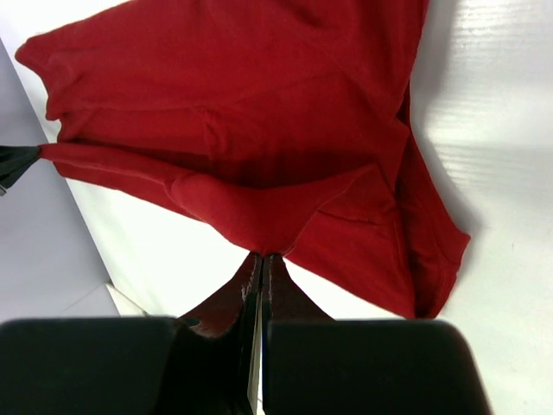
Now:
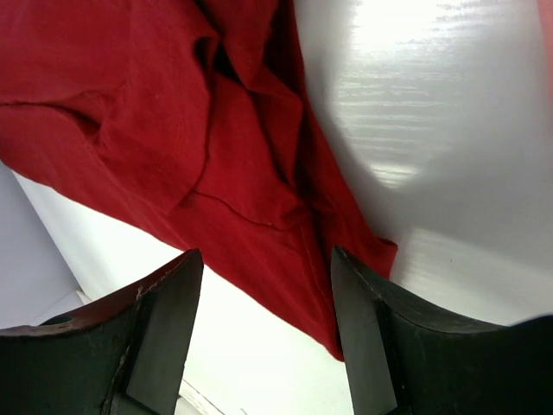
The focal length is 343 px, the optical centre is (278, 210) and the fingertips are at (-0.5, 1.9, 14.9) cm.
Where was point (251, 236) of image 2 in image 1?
[341, 230]
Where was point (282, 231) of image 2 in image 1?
[379, 225]
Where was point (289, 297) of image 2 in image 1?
[374, 278]
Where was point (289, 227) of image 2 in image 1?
[386, 221]
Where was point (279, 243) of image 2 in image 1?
[374, 234]
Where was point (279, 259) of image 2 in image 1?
[369, 247]
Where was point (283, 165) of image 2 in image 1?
[388, 176]
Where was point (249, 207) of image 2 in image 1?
[348, 208]
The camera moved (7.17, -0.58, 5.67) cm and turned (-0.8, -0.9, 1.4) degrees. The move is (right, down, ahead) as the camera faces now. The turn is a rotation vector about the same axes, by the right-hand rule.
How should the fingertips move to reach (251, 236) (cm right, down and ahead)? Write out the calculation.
Match in image 1: (341, 230)
Lens distortion: small
Corrected for the turn = (341, 230) rotated by (0.8, 0.9, -1.4) degrees = (347, 224)
Shift in x = 347 − 251 = 96 px
Pixels from centre = 347 − 278 = 69 px
Depth = (focal length × move right − pixels from centre × move ahead) / shift = (343 × 7.17 − 69 × 5.67) / 96 = (2459.31 − 391.23) / 96 = 2068.08 / 96 = 21.5 cm
Right of the camera = (x − centre x) × depth / focal length = (251 − 278) × 21.5 / 343 = -1.7 cm
Down from the camera = (y − centre y) × depth / focal length = (236 − 210) × 21.5 / 343 = 1.6 cm
From the fingertips = (right, down, depth) − fingertips = (-1.7, 1.6, 21.5) − (-0.5, 1.9, 14.9) = (-1.2, -0.3, 6.6) cm
Would closing now pinch that exact spot? no
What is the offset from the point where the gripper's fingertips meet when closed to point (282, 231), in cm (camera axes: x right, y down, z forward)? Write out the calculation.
Match in image 1: (379, 225)
Lens distortion: small
Corrected for the turn = (379, 225) rotated by (0.8, 0.9, -1.4) degrees = (385, 218)
Shift in x = 385 − 282 = 103 px
Pixels from centre = 385 − 278 = 107 px
Depth = (focal length × move right − pixels from centre × move ahead) / shift = (343 × 7.17 − 107 × 5.67) / 103 = (2459.31 − 606.69) / 103 = 1852.62 / 103 = 18.0 cm
Right of the camera = (x − centre x) × depth / focal length = (282 − 278) × 18.0 / 343 = 0.2 cm
Down from the camera = (y − centre y) × depth / focal length = (231 − 210) × 18.0 / 343 = 1.1 cm
From the fingertips = (right, down, depth) − fingertips = (0.2, 1.1, 18.0) − (-0.5, 1.9, 14.9) = (0.7, -0.8, 3.1) cm
Would closing now pinch that exact spot? no
